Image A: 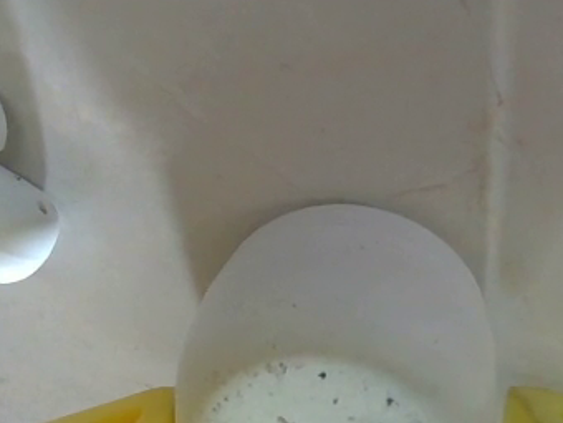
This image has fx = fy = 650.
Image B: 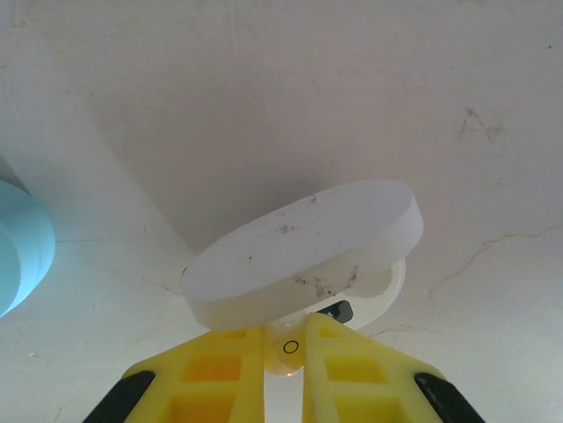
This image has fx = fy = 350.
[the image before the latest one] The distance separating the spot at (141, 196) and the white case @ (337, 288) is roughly 3.5 centimetres.
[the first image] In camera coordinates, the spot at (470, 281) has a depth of 8.7 centimetres.
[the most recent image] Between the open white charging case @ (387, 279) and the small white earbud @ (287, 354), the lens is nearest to the small white earbud.
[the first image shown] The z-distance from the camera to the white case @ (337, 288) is 7.4 centimetres.
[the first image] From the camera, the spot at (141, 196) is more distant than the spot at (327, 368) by 2.4 centimetres.
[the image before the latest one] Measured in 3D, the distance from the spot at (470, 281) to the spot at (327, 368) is 2.8 centimetres.
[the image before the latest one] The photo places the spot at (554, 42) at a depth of 7.4 centimetres.
